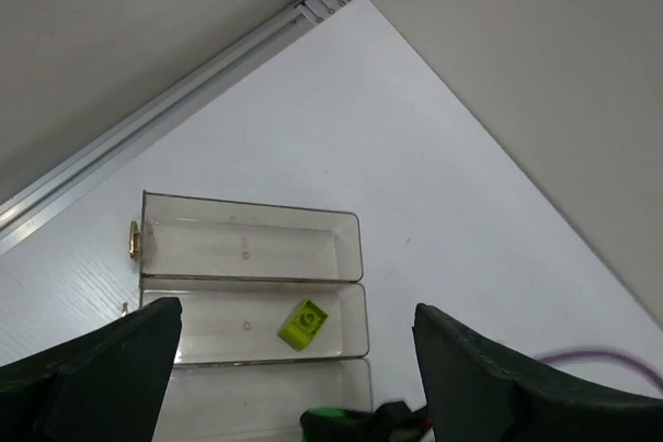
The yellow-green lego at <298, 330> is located 325 mm from the end effector's fingertips.
